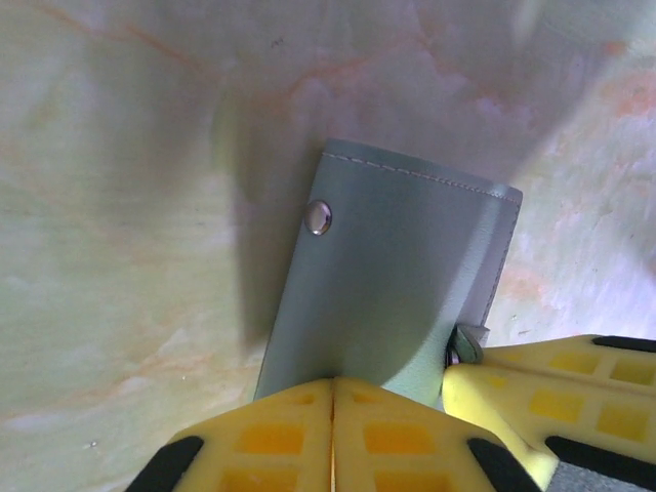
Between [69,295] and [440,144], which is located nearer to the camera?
[69,295]

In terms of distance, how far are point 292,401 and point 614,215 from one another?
24.7cm

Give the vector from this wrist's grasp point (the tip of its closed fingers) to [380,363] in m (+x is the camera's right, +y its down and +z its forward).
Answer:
(0.011, -0.002, 0.000)

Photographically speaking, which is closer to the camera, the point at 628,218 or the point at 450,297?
the point at 450,297

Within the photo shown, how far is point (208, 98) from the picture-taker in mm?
68

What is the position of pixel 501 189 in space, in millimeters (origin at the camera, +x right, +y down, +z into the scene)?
(45, -15, 104)

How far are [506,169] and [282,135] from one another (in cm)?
9.4

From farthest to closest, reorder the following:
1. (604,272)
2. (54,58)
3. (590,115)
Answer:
(604,272) → (590,115) → (54,58)

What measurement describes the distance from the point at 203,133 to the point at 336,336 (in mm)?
49

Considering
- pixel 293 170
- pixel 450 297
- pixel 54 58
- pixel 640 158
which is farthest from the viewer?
pixel 640 158

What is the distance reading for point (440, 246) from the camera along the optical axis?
96 mm

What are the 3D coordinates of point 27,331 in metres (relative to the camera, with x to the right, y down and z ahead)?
(-0.046, 0.013, 0.061)

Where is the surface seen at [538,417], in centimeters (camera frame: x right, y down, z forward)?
(4.4, 3.6, 8.4)

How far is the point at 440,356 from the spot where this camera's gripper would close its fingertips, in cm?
3.2

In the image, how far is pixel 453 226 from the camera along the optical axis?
0.096 meters

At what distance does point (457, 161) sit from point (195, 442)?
0.099 meters

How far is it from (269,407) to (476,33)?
0.106 m

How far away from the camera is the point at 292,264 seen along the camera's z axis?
3.47 inches

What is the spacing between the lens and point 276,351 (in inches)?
3.49

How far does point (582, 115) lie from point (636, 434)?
139mm

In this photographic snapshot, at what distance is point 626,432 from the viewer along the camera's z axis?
0.075 meters

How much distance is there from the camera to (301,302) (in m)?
0.085

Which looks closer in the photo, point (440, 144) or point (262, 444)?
point (262, 444)

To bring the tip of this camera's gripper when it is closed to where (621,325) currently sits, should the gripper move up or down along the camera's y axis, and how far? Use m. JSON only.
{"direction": "down", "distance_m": 0.042}

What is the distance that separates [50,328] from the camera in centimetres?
6.3

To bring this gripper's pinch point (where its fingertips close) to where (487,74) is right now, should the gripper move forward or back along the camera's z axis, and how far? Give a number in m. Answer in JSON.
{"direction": "forward", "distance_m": 0.021}

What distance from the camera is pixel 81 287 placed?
0.210 feet
